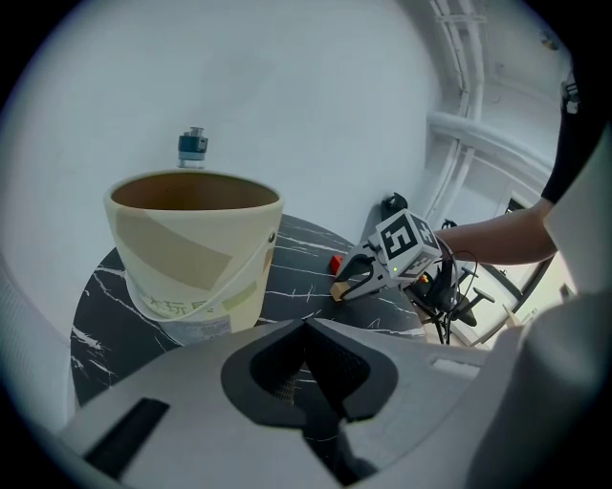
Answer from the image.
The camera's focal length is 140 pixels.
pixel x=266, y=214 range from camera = 10.8 cm.
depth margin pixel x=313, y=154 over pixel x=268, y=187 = 52.2 cm.
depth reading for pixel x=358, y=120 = 69.6 cm.
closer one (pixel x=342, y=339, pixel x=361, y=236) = Pixel x=342, y=339.
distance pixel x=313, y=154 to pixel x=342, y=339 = 83.9 cm.
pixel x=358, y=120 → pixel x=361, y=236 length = 105.4 cm.
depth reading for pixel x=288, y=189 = 75.6 cm.
